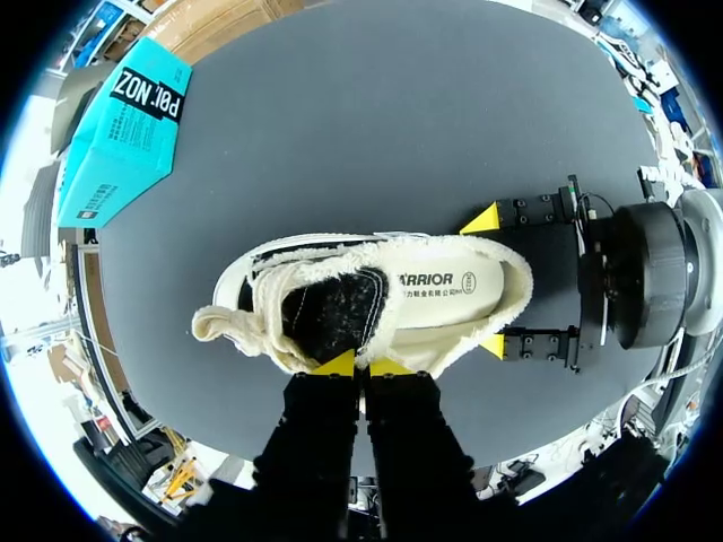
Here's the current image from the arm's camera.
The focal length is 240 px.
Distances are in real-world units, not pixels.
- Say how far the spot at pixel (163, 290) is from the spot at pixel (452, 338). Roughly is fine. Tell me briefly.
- About 36cm apart.
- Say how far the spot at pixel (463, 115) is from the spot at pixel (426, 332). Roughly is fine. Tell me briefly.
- About 20cm apart.
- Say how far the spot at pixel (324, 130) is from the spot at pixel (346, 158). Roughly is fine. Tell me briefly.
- About 4cm apart.
